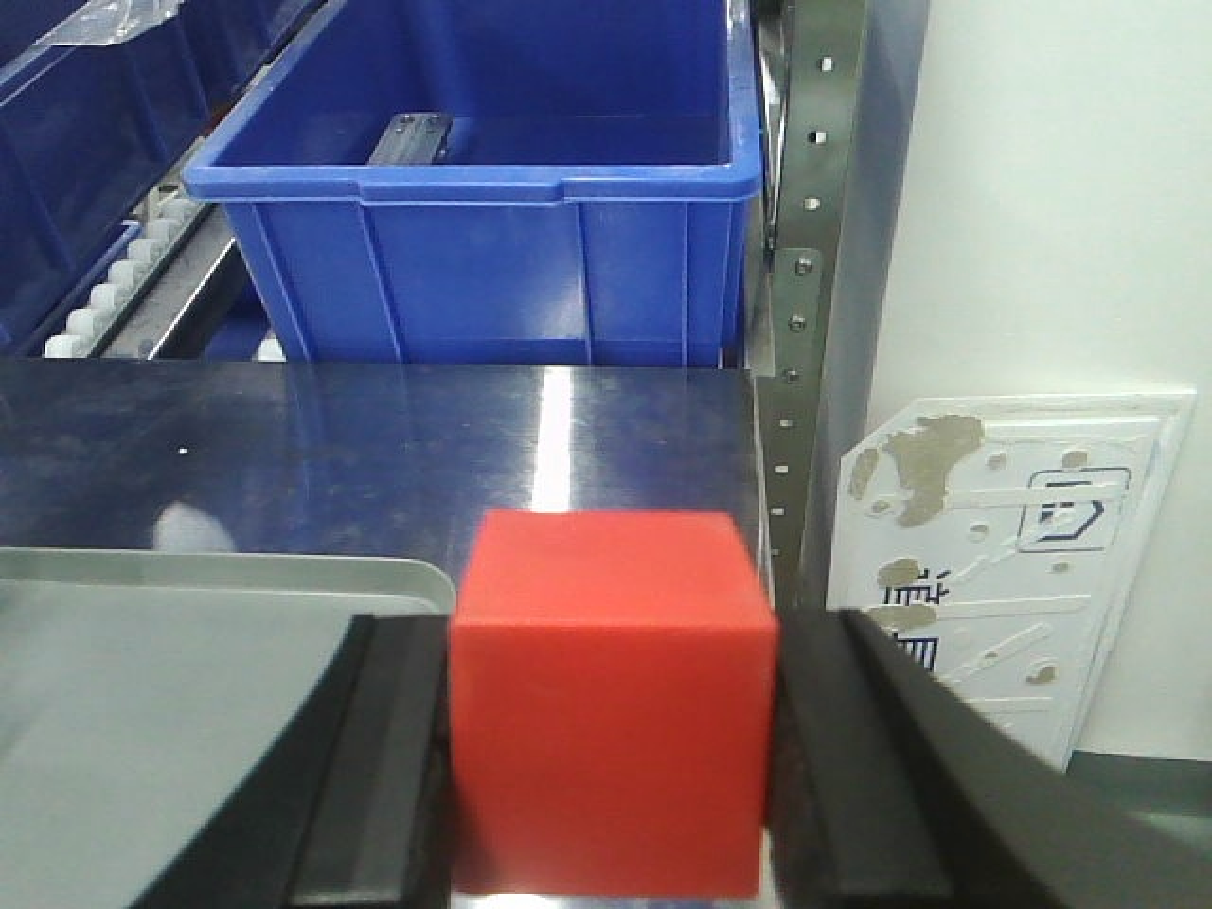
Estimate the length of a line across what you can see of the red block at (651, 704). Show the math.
Physical span ≈ 3.3 cm
Edge pixels: (452, 700), (772, 707)
Span in the image = √((772 − 452)² + (707 − 700)²) = 320 px
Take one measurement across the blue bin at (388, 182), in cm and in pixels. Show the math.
Physical span ≈ 34.1 cm
Edge pixels: (186, 182), (758, 182)
Span in the image = 758 − 186 = 572 px
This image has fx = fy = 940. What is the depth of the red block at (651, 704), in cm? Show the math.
Depth = focal length × physical span / span in the image = 940 × 3.3 / 320 = 9.7 cm
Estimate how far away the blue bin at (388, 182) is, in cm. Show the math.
Depth = focal length × physical span / span in the image = 940 × 34.1 / 572 = 56.0 cm
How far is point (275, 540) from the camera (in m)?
0.50
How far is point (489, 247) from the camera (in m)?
0.59
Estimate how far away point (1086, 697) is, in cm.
106.2
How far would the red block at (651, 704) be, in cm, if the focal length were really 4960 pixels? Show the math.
Depth = focal length × physical span / span in the image = 4960 × 3.3 / 320 = 51.1 cm
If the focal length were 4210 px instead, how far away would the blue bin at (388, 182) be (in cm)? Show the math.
Depth = focal length × physical span / span in the image = 4210 × 34.1 / 572 = 251.0 cm
